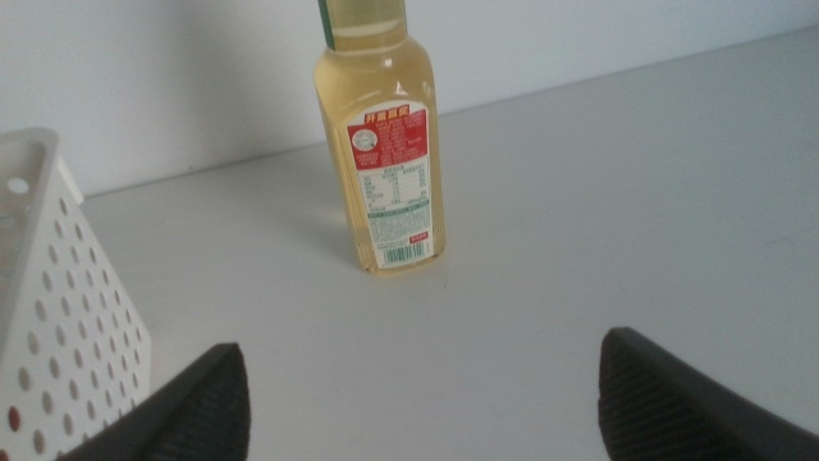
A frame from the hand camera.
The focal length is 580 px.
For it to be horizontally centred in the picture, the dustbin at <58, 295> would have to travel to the right.
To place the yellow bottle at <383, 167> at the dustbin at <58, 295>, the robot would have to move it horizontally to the left in the image.
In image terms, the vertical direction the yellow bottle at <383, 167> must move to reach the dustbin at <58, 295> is down.
